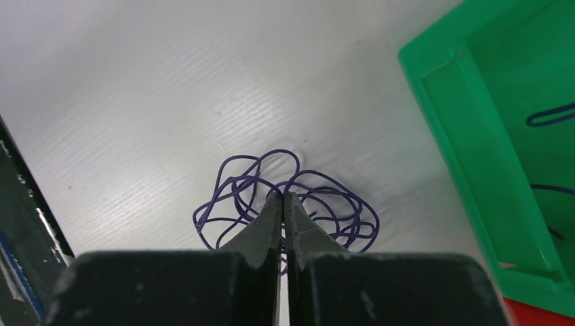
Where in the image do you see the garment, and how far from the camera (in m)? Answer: no garment visible
How far is the green tray at (474, 155) located from the point at (41, 193) (m)? Answer: 0.323 m
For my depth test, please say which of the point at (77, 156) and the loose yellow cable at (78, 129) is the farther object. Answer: not in this picture
